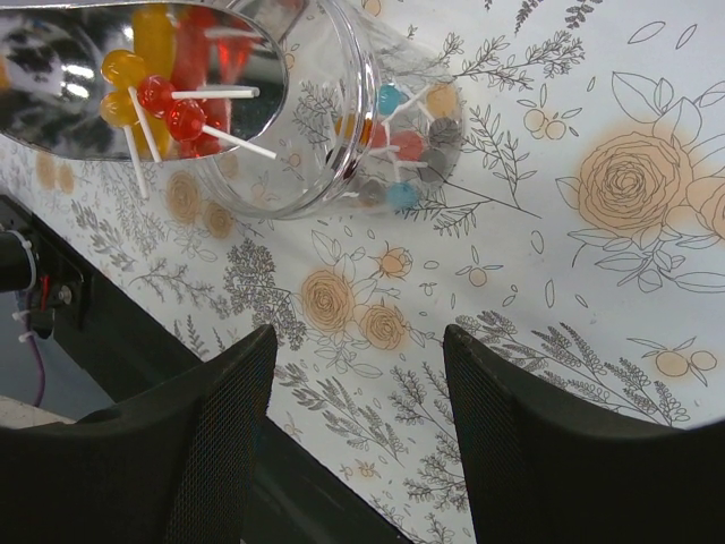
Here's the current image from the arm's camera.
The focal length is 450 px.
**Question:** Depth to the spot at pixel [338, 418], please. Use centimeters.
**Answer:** 28.8

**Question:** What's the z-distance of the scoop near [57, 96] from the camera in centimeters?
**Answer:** 15.0

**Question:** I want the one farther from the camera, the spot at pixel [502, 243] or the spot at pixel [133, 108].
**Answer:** spot at pixel [502, 243]

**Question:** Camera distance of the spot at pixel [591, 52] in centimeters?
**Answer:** 18.2

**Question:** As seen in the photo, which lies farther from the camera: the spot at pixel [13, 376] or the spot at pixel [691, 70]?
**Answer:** spot at pixel [13, 376]

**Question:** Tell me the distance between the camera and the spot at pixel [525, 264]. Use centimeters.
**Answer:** 21.0

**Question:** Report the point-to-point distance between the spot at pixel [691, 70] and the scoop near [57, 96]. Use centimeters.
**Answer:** 22.9

